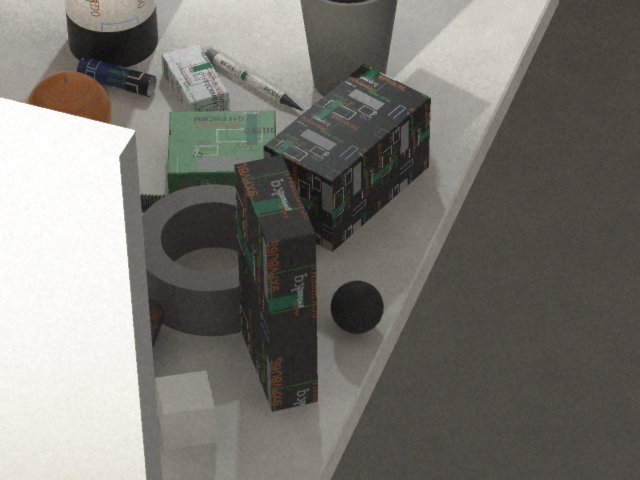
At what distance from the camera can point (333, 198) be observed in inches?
75.94

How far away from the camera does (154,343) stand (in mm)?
1877

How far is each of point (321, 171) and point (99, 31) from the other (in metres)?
0.28

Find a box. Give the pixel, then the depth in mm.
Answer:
(277,282), 1757 mm

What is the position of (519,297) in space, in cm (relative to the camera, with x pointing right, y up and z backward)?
(24.4, -7.0, -310.9)

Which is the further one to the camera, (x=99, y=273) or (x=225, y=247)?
(x=225, y=247)

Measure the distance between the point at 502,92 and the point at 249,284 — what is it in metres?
0.37

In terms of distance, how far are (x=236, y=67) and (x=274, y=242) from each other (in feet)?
1.35

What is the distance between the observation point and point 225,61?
211.9 centimetres

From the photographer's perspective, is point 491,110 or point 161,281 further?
point 491,110

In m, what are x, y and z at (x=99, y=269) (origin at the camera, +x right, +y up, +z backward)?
(-0.111, -0.015, -1.279)

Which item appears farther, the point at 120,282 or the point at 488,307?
the point at 488,307

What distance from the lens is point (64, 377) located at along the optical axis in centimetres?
134.8

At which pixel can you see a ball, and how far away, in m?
(357, 307), 1.876 m

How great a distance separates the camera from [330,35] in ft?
6.68

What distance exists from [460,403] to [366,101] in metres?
1.05

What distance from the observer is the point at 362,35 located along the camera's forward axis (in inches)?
80.11

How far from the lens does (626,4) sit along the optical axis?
351.9cm

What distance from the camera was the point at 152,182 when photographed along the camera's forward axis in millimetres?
2027
